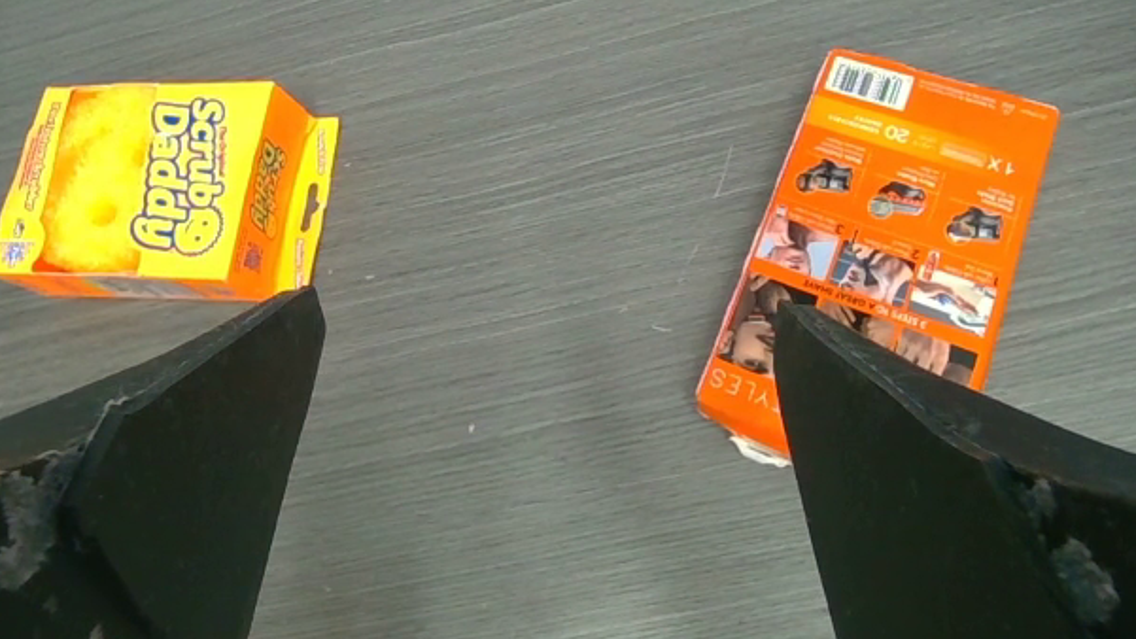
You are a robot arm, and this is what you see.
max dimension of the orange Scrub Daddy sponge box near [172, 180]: 0.15m.
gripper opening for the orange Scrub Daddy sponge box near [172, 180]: 0.11m.
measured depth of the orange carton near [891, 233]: 0.34m.
